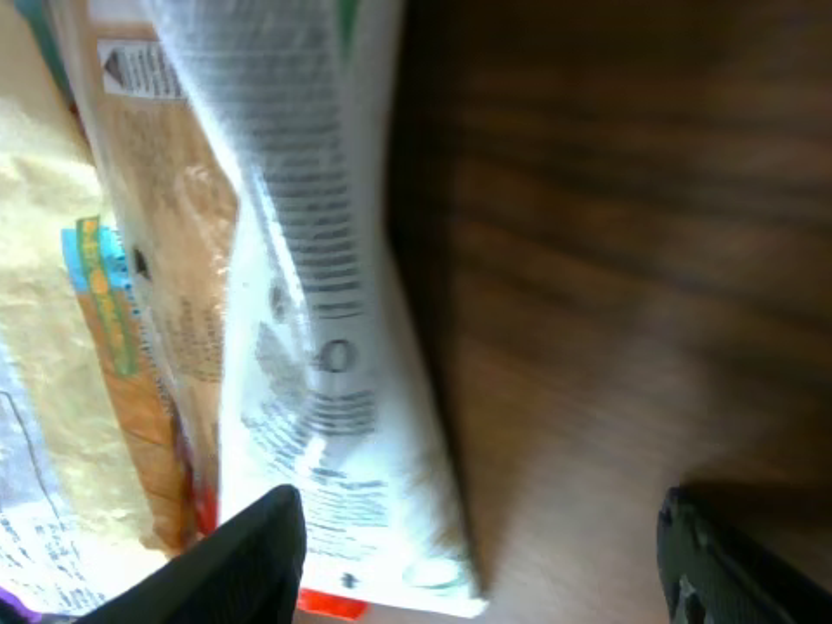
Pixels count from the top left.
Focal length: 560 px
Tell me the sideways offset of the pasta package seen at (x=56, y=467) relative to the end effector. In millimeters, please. Maybe 120 mm left.
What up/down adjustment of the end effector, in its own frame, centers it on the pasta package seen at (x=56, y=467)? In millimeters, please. You'd move 35 mm down.
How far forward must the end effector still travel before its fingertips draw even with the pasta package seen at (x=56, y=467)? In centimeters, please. 5.2 cm more.
